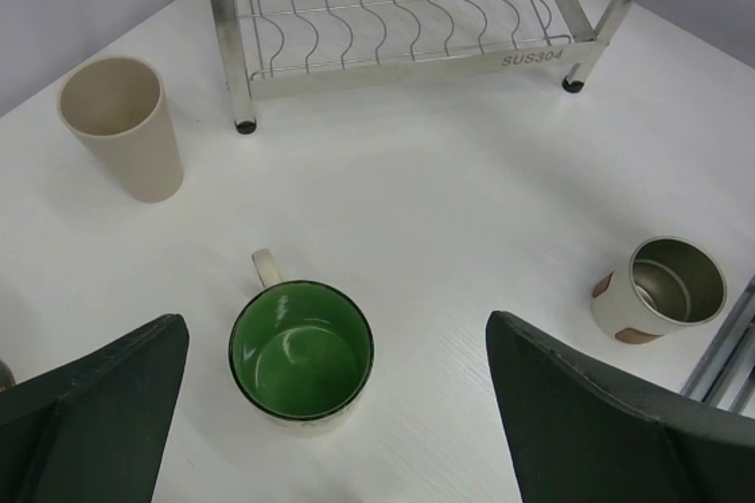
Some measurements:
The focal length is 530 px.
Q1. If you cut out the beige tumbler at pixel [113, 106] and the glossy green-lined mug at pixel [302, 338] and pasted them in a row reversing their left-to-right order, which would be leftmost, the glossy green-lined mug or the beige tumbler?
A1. The glossy green-lined mug

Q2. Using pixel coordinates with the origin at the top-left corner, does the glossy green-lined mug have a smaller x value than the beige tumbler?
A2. No

